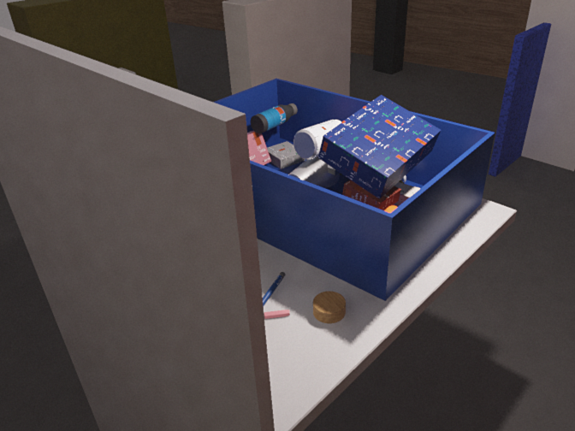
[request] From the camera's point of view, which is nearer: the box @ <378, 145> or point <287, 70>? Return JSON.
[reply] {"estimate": "box @ <378, 145>"}
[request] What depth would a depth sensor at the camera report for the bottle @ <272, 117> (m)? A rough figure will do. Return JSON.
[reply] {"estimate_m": 1.23}
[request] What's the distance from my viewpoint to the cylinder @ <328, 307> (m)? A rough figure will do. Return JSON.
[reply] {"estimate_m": 0.82}
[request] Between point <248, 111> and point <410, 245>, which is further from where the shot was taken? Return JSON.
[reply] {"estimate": "point <248, 111>"}
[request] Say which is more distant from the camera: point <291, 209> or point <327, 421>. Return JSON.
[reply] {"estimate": "point <327, 421>"}
